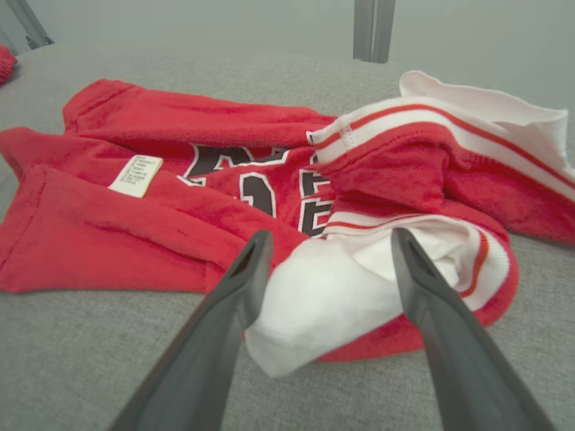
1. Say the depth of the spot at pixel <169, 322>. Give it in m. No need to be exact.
0.16 m
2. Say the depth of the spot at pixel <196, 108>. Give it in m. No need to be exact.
0.27 m
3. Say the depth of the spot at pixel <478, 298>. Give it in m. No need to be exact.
0.12 m
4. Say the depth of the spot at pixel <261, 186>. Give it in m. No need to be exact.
0.18 m
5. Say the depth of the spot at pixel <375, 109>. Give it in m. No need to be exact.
0.13 m
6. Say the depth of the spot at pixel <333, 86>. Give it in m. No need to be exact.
0.29 m
